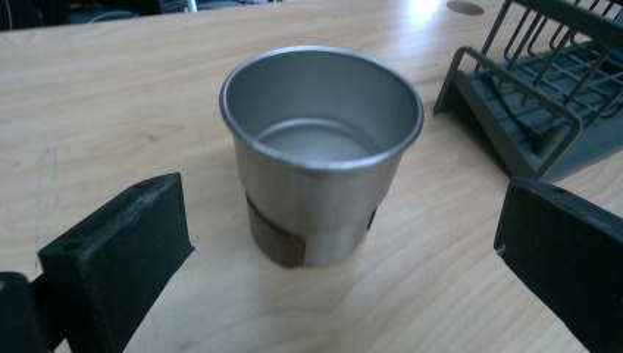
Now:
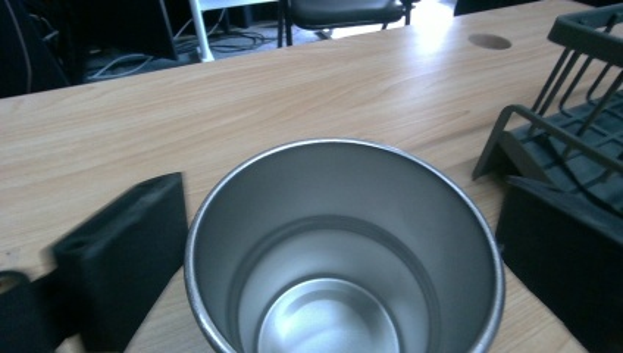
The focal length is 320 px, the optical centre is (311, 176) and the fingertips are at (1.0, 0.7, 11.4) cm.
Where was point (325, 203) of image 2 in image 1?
[312, 100]
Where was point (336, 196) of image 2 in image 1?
[320, 95]
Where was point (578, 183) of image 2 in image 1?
[510, 112]
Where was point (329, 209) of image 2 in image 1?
[315, 106]
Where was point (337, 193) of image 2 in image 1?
[321, 92]
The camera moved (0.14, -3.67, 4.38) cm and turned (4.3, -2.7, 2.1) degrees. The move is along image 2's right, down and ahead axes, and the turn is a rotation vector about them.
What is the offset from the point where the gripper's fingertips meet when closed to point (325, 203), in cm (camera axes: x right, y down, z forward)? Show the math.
Same point in image 1: (312, 100)
Lens distortion: small
Without the rotation = (312, 100) rotated by (-4.3, 2.7, -2.1) degrees = (325, 125)
Parallax in y = 125 - 203 = -78 px
Pixels from centre = 125 - 176 = -51 px
Depth = (focal length * move down - pixels from centre * move ahead) / parallax = (320 * (-3.67) - (-51) * 4.38) / (-78) = (-1174.4 - (-223.38)) / (-78) = -951.02 / (-78) = 12.2 cm
Right of the camera = (x - centre x) * depth / focal length = (325 - 311) * 12.2 / 320 = 0.5 cm
Down from the camera = (y - centre y) * depth / focal length = (203 - 176) * 12.2 / 320 = 1.0 cm
From the fingertips = (right, down, depth) - fingertips = (0.5, 1.0, 12.2) - (1.0, 0.7, 11.4) = (-0.5, 0.3, 0.8) cm
Would closing now pinch that exact spot? maybe
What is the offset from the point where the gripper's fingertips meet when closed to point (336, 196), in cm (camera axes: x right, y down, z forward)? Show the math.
Same point in image 1: (320, 95)
Lens distortion: small
Without the rotation = (320, 95) rotated by (-4.3, 2.7, -2.1) degrees = (332, 119)
Parallax in y = 119 - 196 = -77 px
Pixels from centre = 119 - 176 = -57 px
Depth = (focal length * move down - pixels from centre * move ahead) / parallax = (320 * (-3.67) - (-57) * 4.38) / (-77) = (-1174.4 - (-249.66)) / (-77) = -924.74 / (-77) = 12.0 cm
Right of the camera = (x - centre x) * depth / focal length = (336 - 311) * 12.0 / 320 = 0.9 cm
Down from the camera = (y - centre y) * depth / focal length = (196 - 176) * 12.0 / 320 = 0.8 cm
From the fingertips = (right, down, depth) - fingertips = (0.9, 0.8, 12.0) - (1.0, 0.7, 11.4) = (-0.1, 0.1, 0.6) cm
Would closing now pinch that exact spot? maybe
